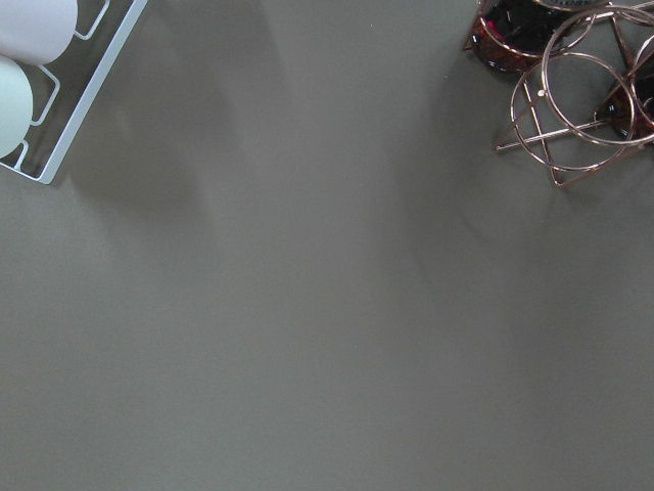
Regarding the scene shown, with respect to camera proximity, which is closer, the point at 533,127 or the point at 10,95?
the point at 10,95

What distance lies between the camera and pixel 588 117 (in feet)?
1.283

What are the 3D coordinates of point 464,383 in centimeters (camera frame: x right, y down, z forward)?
(10.7, 10.6, 37.3)

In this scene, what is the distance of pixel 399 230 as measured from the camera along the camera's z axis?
389 mm

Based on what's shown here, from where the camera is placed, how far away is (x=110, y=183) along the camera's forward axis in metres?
0.408

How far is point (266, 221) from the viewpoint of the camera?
39.6 cm

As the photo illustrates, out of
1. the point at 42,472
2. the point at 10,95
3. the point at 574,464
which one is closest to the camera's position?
the point at 10,95

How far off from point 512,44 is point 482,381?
25.4 centimetres

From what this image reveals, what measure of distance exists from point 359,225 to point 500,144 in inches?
5.28

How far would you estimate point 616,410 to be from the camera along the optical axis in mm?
365

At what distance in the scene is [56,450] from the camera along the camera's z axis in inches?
15.23

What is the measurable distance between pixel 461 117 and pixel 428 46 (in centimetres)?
6.8

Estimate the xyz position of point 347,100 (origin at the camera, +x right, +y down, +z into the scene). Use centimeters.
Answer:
(1.7, -12.5, 40.3)

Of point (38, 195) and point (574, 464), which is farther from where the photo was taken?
point (38, 195)

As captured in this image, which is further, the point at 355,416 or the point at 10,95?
the point at 355,416

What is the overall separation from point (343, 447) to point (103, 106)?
1.154ft

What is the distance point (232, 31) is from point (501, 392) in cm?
37.6

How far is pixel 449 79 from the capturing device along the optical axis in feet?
1.312

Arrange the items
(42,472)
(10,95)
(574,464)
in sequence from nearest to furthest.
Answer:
(10,95) → (574,464) → (42,472)

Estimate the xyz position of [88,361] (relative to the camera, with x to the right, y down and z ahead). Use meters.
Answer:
(-0.198, 0.094, 0.393)

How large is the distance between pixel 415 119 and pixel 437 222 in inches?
3.51

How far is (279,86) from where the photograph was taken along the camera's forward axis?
40.8cm

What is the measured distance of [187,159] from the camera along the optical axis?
406mm
